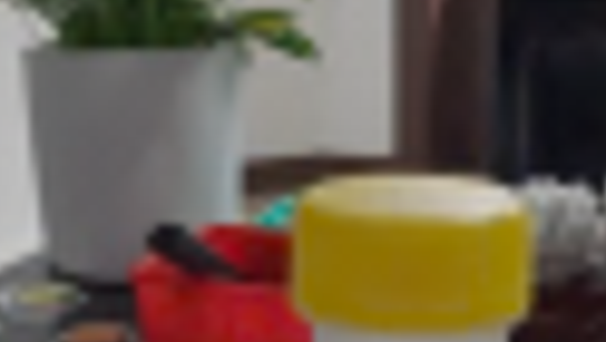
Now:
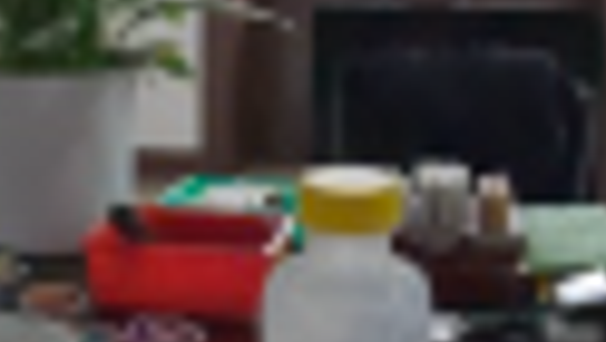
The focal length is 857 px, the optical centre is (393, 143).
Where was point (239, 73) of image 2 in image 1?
[435, 73]
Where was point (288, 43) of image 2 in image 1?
[480, 35]
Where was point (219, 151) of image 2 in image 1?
[414, 159]
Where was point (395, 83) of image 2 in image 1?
[590, 75]
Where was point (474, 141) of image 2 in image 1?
out of view
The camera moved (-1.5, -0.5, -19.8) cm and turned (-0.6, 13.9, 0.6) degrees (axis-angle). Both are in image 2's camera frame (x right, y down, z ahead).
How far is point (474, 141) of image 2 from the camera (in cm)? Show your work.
Match in image 1: out of view, so can't triangulate
Depth by eye: about 112.4 cm
